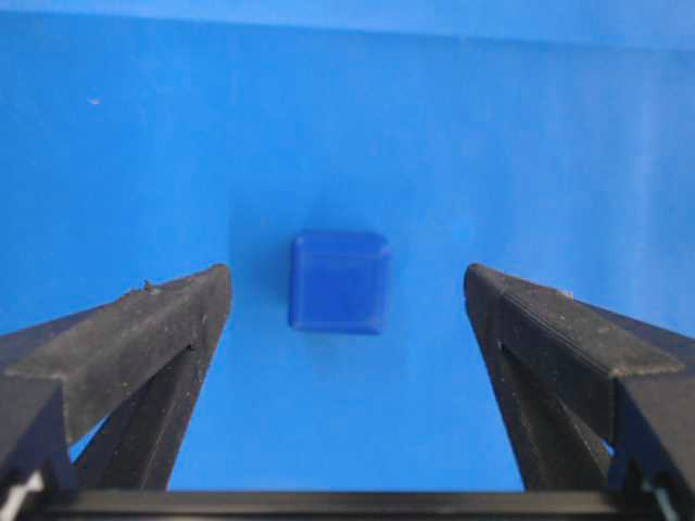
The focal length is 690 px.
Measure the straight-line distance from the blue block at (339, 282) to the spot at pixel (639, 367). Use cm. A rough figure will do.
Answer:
19 centimetres.
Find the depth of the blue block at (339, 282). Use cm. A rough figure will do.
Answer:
28 centimetres.
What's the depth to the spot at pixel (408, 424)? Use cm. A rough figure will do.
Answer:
33 centimetres.
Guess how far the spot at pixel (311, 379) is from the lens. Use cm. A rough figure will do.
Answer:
33 centimetres.
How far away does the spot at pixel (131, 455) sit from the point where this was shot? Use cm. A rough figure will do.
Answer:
13 centimetres.
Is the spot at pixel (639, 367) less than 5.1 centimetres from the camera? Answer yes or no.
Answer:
No.
